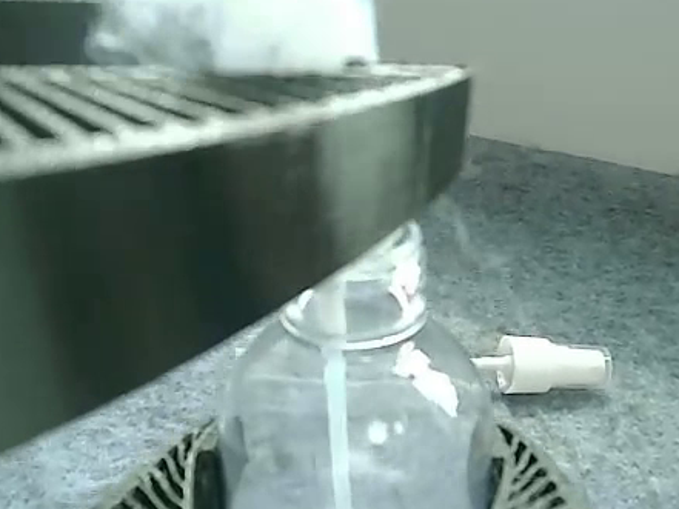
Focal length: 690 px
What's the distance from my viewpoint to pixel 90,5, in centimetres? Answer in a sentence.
The camera depth at pixel 90,5 is 8.5 centimeters.
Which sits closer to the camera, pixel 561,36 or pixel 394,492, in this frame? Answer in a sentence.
Comparing how far pixel 561,36 and pixel 394,492 are from the camera, the nearer is pixel 394,492.
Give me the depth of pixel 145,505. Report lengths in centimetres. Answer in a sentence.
In camera coordinates, pixel 145,505 has a depth of 10.0 centimeters.
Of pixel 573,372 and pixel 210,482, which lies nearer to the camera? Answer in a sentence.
Of pixel 210,482 and pixel 573,372, the one nearer the lens is pixel 210,482.
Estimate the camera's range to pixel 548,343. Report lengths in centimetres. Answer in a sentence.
Pixel 548,343 appears at a camera distance of 27.5 centimeters.
